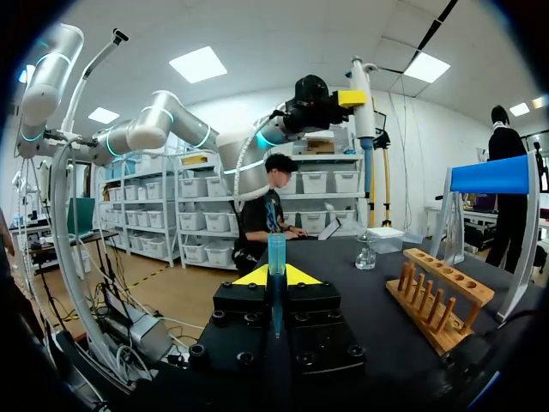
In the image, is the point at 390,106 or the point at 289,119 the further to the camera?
the point at 390,106

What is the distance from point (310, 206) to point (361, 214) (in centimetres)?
69.4

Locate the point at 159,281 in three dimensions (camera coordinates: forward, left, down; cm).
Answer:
(163.4, 139.6, 95.6)

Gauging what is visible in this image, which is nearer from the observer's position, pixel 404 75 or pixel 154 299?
pixel 154 299

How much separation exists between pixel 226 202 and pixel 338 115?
234.6 cm

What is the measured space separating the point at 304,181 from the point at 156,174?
2146 mm

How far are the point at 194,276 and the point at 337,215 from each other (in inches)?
72.02

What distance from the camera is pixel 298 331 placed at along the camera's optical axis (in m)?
0.06

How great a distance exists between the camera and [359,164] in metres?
2.08

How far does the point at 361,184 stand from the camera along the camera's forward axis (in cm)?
208.8

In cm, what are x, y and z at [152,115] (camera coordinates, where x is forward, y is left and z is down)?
(38.5, 36.1, -24.4)

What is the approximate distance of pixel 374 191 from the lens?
1726 mm

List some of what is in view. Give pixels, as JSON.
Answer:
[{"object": "beaker", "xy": [365, 256]}]

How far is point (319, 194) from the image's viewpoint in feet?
6.22

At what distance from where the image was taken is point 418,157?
2.18 metres

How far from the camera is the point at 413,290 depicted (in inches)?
9.81

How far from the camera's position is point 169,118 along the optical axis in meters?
0.44

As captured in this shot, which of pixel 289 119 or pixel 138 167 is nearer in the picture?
pixel 289 119
